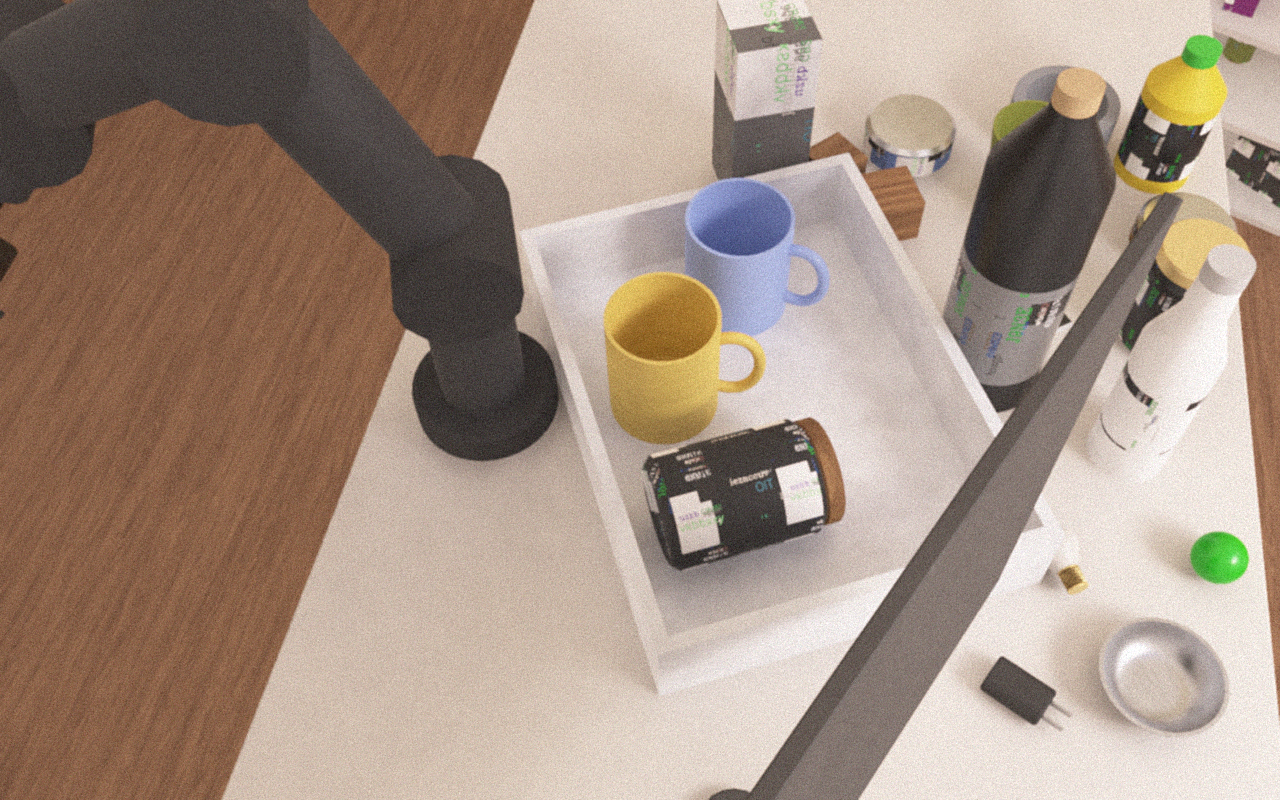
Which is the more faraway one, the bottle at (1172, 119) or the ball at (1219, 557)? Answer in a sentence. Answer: For the bottle at (1172, 119) versus the ball at (1219, 557), the deeper object is the bottle.
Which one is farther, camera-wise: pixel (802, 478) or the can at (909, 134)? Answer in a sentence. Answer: Looking at pixel (802, 478) and the can at (909, 134), the one further back is the can at (909, 134).
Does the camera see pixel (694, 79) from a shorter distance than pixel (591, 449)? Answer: No
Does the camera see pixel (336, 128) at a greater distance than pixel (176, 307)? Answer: No
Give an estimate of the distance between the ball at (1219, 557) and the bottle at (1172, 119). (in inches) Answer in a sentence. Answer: The bottle at (1172, 119) lies at a distance from the ball at (1219, 557) of about 16.0 inches.
